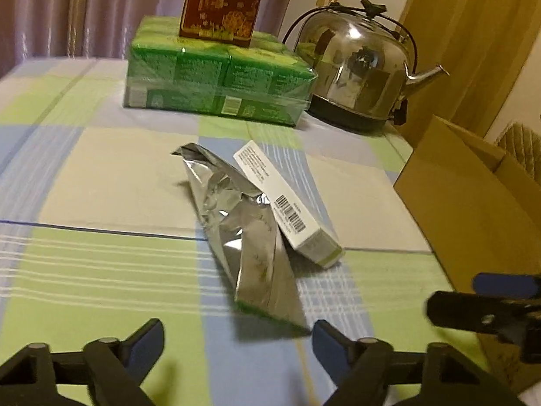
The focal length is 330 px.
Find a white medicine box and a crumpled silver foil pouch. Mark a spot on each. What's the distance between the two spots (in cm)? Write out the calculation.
White medicine box: pixel (285, 204), depth ≈ 25.3 cm
Crumpled silver foil pouch: pixel (241, 229), depth ≈ 21.3 cm
Difference in the image plane ≈ 4.1 cm
Depth difference = 25.3 - 21.3 = 4.0 cm
Straight-line distance = √(difference in the image plane² + depth difference²) = √(4.1² + 4.0²) = 5.7 cm
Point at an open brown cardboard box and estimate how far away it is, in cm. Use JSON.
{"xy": [485, 212], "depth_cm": 27.4}
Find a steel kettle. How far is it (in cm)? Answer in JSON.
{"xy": [355, 69], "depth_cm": 47.3}
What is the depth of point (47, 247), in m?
0.230
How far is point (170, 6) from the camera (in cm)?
107.2
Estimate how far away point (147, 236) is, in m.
0.266
